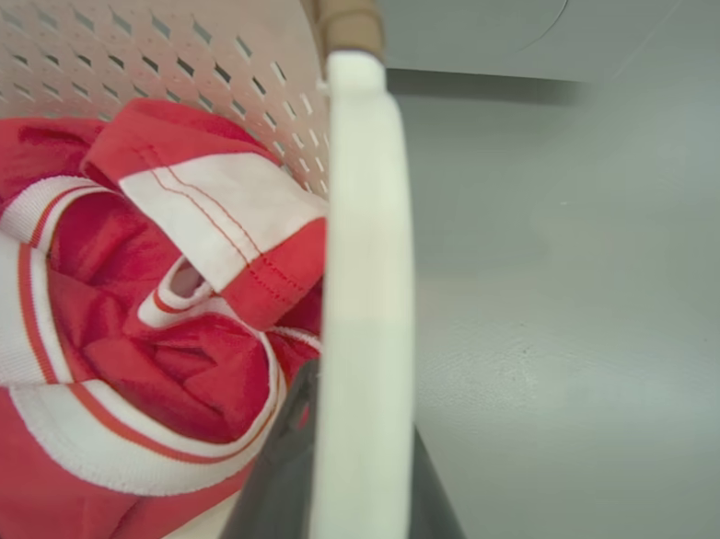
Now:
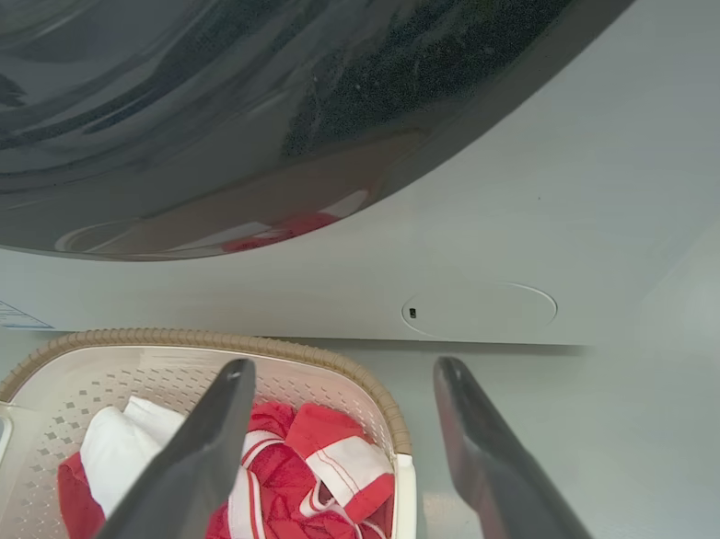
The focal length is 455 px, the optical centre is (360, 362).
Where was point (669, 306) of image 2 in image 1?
out of view
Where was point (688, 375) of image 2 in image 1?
out of view
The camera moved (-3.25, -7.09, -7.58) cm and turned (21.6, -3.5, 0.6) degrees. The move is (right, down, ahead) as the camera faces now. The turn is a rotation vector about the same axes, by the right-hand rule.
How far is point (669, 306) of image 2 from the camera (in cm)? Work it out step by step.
Match in image 1: out of view, so can't triangulate
Estimated depth ≈ 39.6 cm
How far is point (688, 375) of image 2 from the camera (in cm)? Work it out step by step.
Match in image 1: out of view, so can't triangulate
Estimated depth ≈ 37.4 cm
